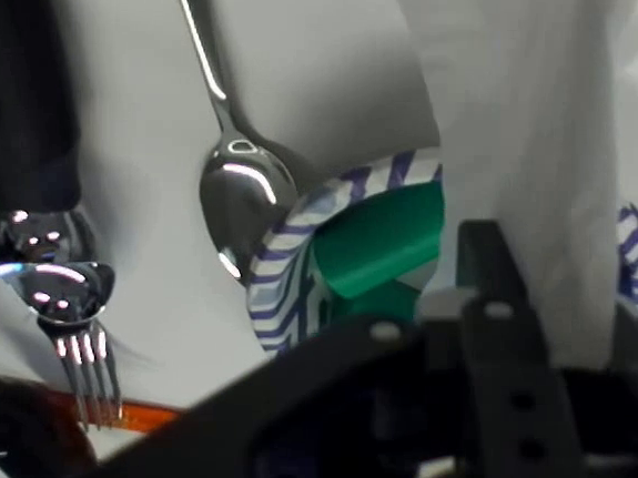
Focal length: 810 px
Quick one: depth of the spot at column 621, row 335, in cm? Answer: The spot at column 621, row 335 sits about 12.1cm away.
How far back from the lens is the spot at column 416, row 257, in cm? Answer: Around 28.7cm.
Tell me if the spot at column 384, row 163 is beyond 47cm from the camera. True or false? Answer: false
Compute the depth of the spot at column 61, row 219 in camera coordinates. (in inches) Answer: It's about 11.1in away.
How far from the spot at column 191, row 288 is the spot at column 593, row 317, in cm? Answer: ~23.9cm
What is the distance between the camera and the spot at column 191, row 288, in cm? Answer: It's 34.3cm away.
